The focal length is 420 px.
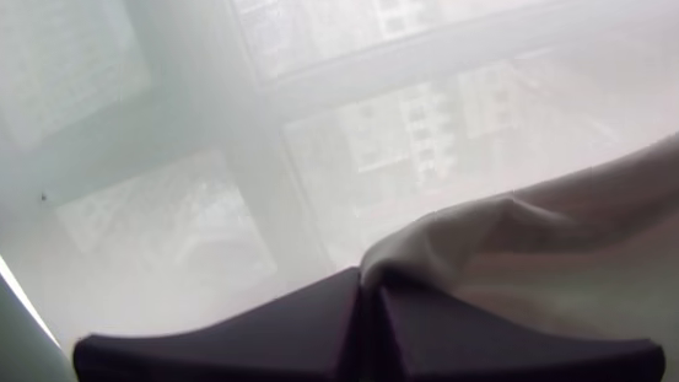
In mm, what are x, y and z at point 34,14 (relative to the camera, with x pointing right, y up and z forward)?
(-412, 226, 420)

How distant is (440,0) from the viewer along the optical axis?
47.0cm

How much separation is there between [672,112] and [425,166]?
1.512 ft

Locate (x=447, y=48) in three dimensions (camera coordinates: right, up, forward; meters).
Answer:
(0.136, 0.180, 0.501)

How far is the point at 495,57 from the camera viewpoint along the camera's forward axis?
20.04 inches

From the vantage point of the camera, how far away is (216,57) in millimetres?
482

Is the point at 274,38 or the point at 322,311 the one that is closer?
the point at 322,311

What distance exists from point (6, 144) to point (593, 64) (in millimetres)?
892

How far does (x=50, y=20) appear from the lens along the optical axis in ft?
1.402

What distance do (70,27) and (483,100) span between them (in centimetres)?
56.0

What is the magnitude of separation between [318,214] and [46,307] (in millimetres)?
585

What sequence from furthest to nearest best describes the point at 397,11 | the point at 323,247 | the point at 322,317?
the point at 323,247, the point at 397,11, the point at 322,317

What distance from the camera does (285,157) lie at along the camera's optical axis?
21.89 inches

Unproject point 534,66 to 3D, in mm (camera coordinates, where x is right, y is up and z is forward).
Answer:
(267, 169, 519)

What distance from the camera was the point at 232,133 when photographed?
0.532 m

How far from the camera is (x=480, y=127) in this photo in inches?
21.86

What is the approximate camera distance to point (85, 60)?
0.461 metres

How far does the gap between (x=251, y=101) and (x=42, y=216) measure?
40.4 cm

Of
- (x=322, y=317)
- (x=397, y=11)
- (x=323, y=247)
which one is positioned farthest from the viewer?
(x=323, y=247)

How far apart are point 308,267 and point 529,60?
0.440 metres

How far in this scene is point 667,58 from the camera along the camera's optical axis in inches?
20.28

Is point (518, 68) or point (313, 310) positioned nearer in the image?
point (313, 310)

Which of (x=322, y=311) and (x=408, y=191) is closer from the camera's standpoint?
(x=322, y=311)
